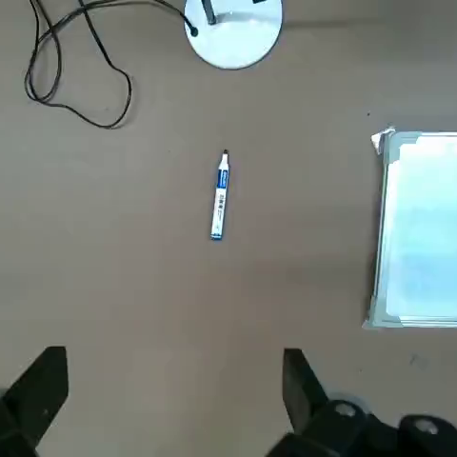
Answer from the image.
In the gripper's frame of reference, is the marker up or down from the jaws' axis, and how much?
The marker is 99 mm up.
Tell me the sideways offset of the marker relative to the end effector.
Roughly 42 mm to the right for the marker.
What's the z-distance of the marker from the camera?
That's 554 mm.
